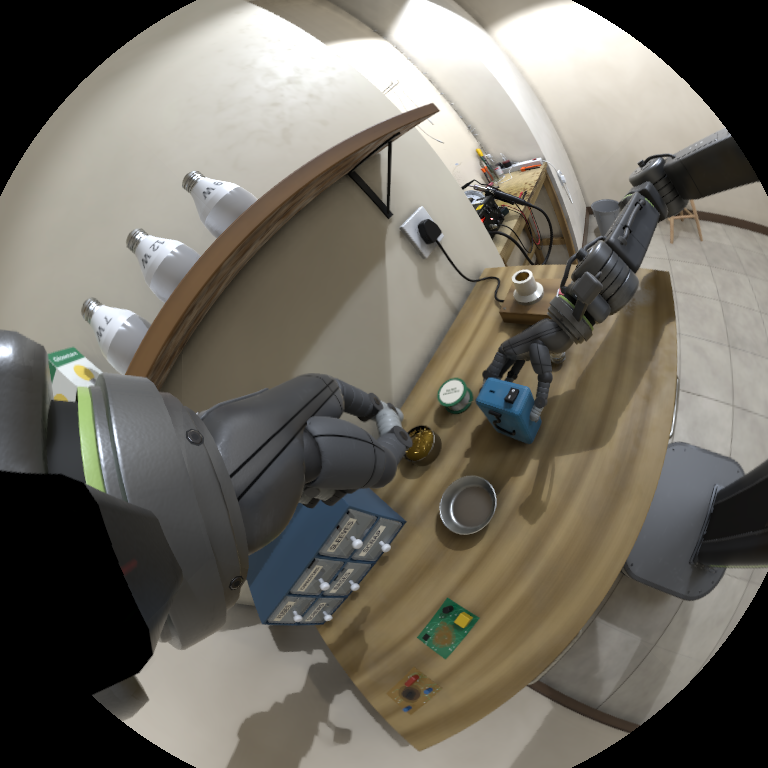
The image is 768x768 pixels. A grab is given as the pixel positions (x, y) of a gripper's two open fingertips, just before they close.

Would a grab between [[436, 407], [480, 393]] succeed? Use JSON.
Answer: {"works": true}

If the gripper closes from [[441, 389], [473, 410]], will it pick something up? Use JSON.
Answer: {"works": true}

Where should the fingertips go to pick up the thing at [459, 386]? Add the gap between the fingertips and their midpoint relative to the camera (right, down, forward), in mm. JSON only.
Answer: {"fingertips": [[441, 413], [473, 384]], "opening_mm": 73, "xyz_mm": [125, 25, 423]}

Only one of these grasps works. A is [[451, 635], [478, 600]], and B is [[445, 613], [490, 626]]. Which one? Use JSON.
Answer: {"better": "A", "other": "blocked"}

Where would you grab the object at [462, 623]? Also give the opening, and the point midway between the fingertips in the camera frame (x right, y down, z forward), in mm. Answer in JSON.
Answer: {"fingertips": [[455, 637], [475, 600]], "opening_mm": 61, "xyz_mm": [101, 292, 213]}

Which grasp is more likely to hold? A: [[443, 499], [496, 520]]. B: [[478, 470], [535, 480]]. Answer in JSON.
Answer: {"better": "A", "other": "slips"}

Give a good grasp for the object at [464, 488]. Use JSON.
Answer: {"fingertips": [[453, 534], [500, 487]]}

